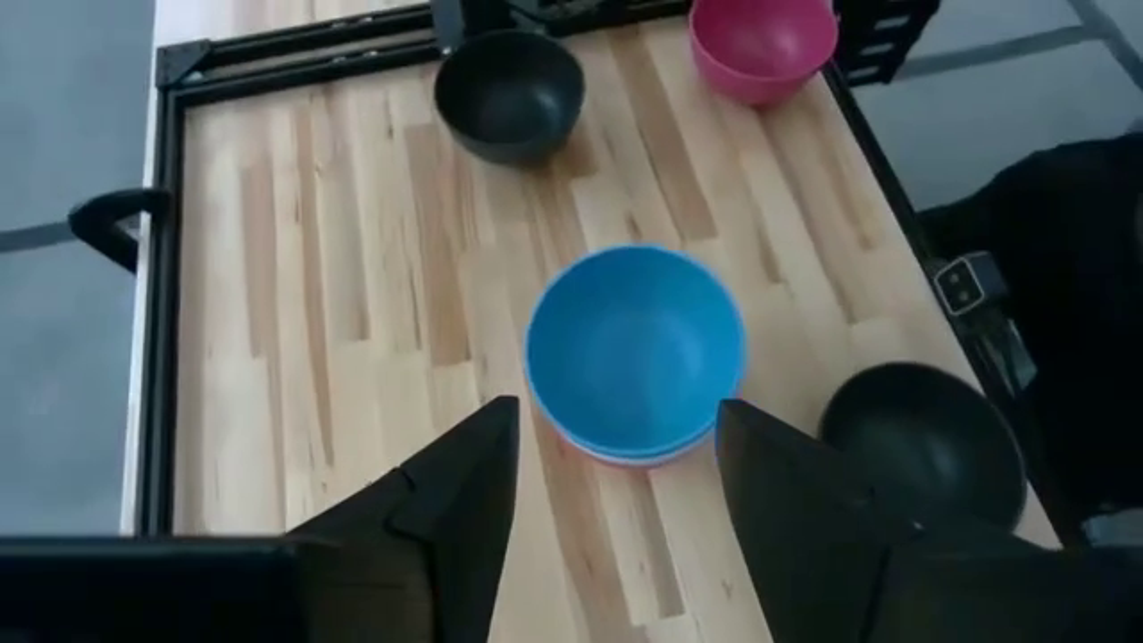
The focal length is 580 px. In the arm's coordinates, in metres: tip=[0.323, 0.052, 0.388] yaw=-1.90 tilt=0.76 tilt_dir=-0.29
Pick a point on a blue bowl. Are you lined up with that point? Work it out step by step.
Blue bowl: at (634, 345)
Spot straight below the gripper: (609, 542)
Error right in the image ≈ 0.022 m
Error up in the image ≈ 0.139 m
Image right, in the arm's axes = (cos(yaw), sin(yaw)) = (cos(-1.90), sin(-1.90)) = (-0.323, -0.946)
Image up, in the arm's axes = (-sin(yaw), cos(yaw)) = (0.946, -0.323)
Move = error right × image right + error up × image up = 0.022 × (-0.323, -0.946) + 0.139 × (0.946, -0.323) = (0.124, -0.066) m
Target = tip + move = (0.323, 0.052) + (0.124, -0.066) = (0.447, -0.014) m
Length of the move = √(0.124² + (-0.066)²) = 0.140 m
Lined up (within 0.02 m)? 0.140 ≥ 0.02, so no
